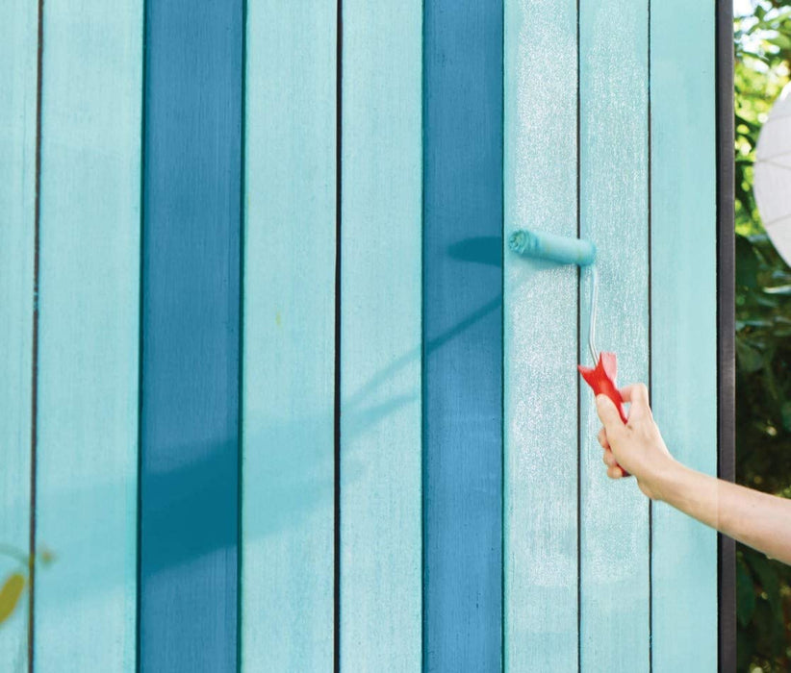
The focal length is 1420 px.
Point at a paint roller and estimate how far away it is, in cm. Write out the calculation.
Position in the image: (581, 260)
Opposite edges: (547, 233), (625, 473)
Size in the image = √((625 - 547)² + (473 - 233)²) = 252 px
Actual size ≈ 30.0 cm
Distance = focal length × actual size / size in the image = 1420 × 30.0 / 252 = 169.0 cm
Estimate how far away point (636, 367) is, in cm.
185.1
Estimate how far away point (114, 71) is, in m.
1.390
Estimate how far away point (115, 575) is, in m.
1.378
